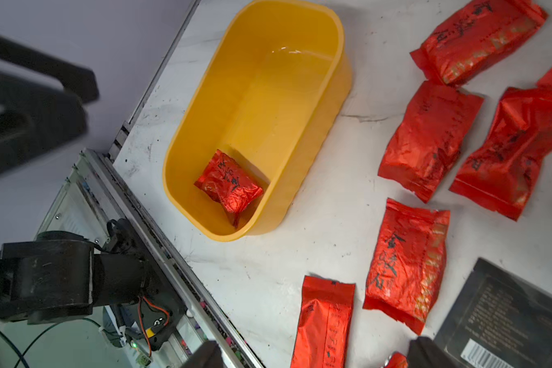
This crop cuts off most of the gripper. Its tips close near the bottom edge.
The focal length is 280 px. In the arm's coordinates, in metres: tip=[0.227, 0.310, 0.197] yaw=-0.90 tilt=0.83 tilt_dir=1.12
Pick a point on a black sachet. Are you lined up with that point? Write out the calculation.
Black sachet: at (511, 339)
Where the gripper would land, going straight down: (395, 308)
Offset right in the image ≈ 0.082 m
Offset up in the image ≈ -0.019 m
Image right, in the arm's axes = (cos(yaw), sin(yaw)) = (cos(-0.90), sin(-0.90)) = (0.622, -0.783)
Image up, in the arm's axes = (-sin(yaw), cos(yaw)) = (0.783, 0.622)
Move = offset right * image right + offset up * image up = 0.082 * (0.622, -0.783) + (-0.019) * (0.783, 0.622) = (0.036, -0.076) m
Target = tip + move = (0.227, 0.310) + (0.036, -0.076) = (0.263, 0.234) m
Distance to move = sqrt(0.036^2 + (-0.076)^2) = 0.084 m
Lined up (within 0.02 m)? 0.084 >= 0.02, so no
